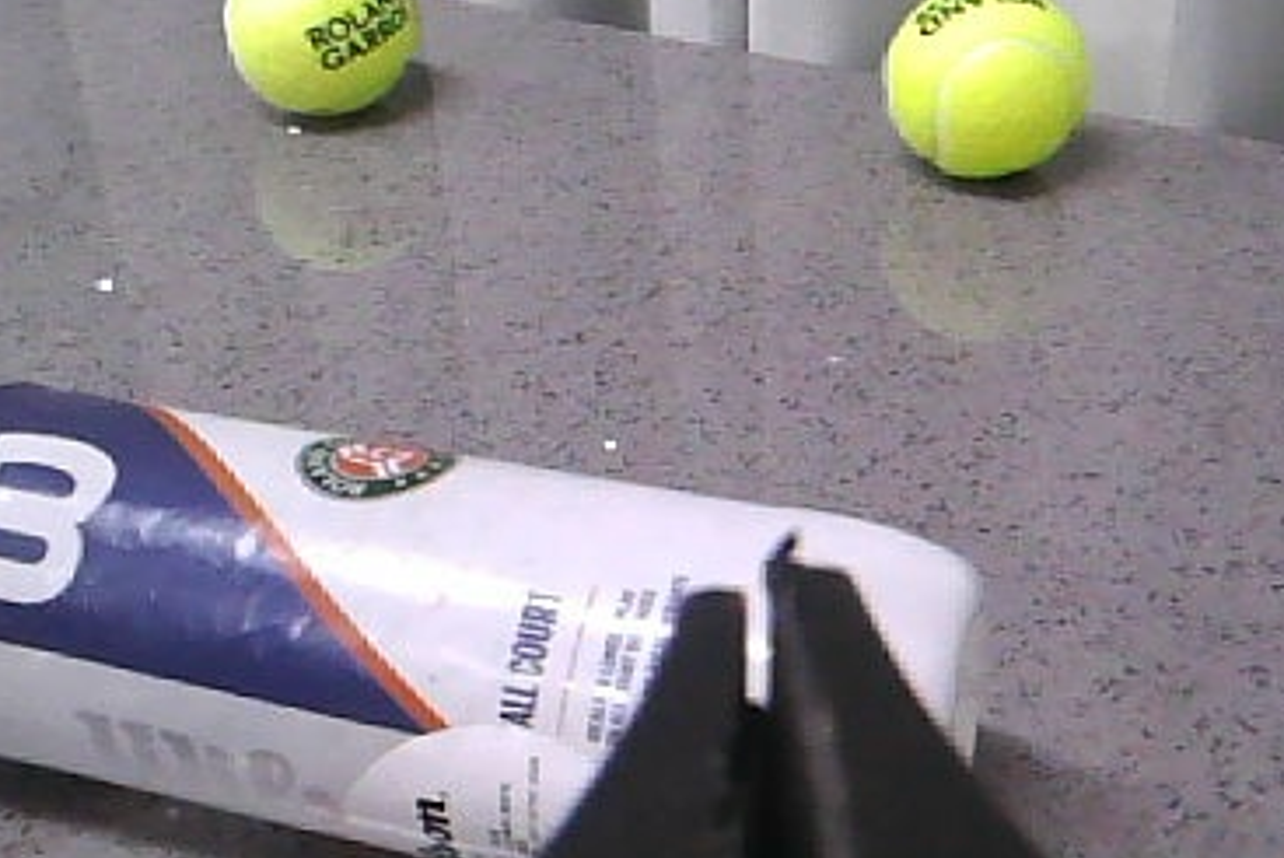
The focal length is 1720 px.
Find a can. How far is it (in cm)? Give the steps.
Pixel: (379, 642)
Edge pixels: (373, 841), (439, 455)
Size in the image = sqrt((439 - 373)^2 + (841 - 455)^2) = 392 px
Real size: about 6.8 cm
Distance = focal length * real size / size in the image = 1720 * 6.8 / 392 = 29.8 cm
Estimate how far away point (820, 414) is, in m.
0.472
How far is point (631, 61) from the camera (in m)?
0.696
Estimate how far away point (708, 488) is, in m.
0.442
